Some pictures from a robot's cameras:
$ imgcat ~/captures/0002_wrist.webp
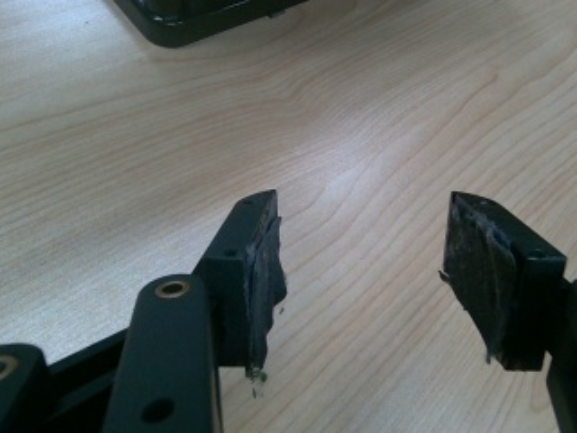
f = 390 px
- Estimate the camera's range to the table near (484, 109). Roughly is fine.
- approximately 9 inches
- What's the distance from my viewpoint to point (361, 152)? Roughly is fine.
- approximately 7 inches
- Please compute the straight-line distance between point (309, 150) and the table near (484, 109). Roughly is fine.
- approximately 5 inches
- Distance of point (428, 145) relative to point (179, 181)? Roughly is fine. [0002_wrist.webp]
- approximately 5 inches
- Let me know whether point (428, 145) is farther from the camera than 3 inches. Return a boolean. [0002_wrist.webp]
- true
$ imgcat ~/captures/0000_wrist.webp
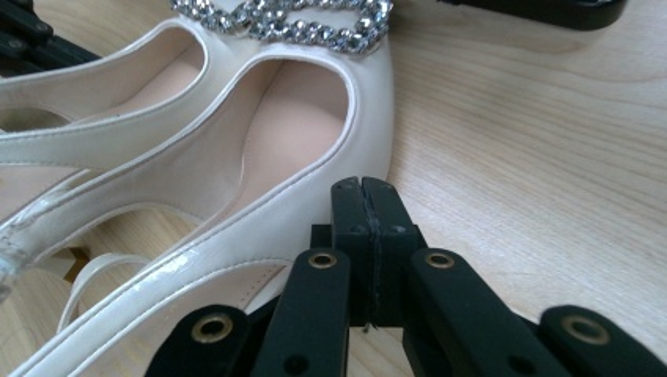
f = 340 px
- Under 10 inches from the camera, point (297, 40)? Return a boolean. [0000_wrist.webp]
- true
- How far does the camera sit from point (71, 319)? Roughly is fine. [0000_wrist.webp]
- approximately 7 inches
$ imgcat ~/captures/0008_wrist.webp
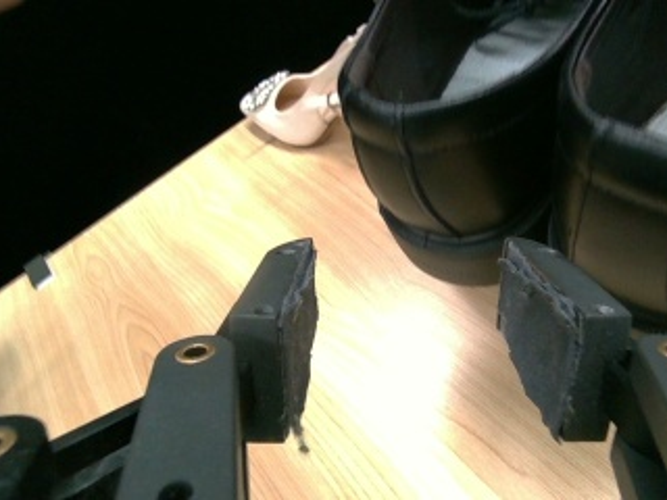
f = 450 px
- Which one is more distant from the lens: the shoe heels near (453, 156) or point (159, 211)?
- point (159, 211)
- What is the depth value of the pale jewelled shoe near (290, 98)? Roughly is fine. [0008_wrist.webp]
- approximately 19 inches
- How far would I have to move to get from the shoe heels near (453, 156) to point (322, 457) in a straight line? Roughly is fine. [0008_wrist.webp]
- approximately 8 inches
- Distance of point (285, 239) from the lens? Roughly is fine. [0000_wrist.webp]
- approximately 5 inches
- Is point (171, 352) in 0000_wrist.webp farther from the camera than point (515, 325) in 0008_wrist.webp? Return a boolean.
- false
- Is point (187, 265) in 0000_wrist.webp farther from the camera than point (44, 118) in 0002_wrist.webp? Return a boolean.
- false
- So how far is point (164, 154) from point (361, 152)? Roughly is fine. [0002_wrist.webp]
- approximately 4 inches
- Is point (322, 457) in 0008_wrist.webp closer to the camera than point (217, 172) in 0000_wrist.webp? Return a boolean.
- false
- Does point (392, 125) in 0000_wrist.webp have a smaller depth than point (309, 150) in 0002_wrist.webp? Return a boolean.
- true
